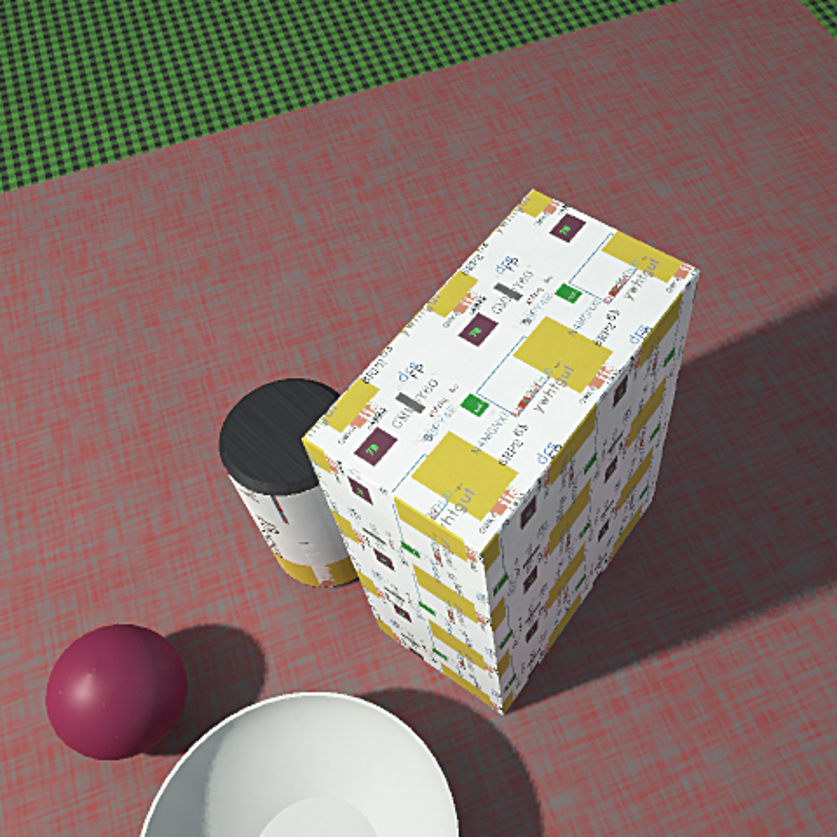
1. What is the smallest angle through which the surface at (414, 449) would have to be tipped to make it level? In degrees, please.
0
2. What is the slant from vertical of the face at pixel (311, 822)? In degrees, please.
90
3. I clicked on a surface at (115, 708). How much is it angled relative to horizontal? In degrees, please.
38
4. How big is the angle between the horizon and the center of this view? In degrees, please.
58
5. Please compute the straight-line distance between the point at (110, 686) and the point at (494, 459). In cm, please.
24.2
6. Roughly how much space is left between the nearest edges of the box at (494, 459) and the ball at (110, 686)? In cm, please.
10.0
